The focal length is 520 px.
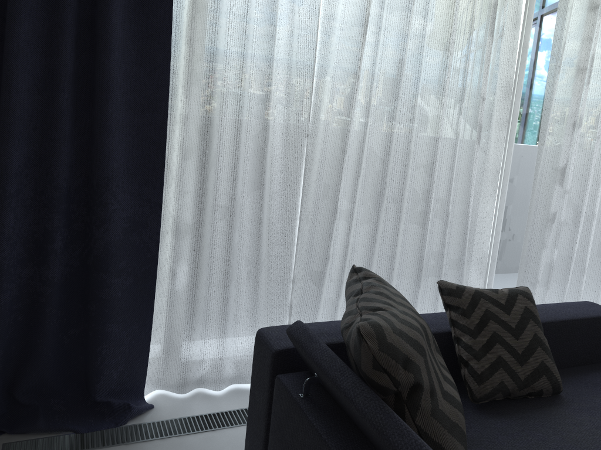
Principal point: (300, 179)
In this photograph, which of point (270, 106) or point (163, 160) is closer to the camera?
point (163, 160)

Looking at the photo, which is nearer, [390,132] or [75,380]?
[75,380]

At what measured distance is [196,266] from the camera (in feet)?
6.81

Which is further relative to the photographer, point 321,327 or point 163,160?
point 163,160

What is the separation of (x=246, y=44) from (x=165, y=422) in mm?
1481

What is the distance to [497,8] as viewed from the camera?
2520mm

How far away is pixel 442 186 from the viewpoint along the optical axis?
256 centimetres

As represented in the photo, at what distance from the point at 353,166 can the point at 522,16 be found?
1.26m

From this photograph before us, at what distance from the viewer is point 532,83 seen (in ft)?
9.52

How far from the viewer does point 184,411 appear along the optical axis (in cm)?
205

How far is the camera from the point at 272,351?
1575 mm

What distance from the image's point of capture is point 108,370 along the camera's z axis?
1.94m

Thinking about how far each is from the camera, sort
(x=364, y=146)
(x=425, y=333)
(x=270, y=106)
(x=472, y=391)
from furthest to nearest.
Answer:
1. (x=364, y=146)
2. (x=270, y=106)
3. (x=472, y=391)
4. (x=425, y=333)

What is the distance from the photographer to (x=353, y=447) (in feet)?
4.00

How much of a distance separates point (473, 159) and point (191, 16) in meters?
1.49

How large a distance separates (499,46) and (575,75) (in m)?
0.49

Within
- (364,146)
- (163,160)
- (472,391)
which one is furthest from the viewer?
(364,146)

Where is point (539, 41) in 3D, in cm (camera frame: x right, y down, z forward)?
(132, -76, 287)

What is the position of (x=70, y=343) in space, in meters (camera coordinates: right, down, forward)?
(-0.86, 0.61, 1.94)

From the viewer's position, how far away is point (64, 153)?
177cm

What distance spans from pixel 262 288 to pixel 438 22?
4.77 ft

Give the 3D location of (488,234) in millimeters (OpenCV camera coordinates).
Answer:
(983, 292, 2708)

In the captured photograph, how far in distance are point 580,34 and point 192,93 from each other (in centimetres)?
202
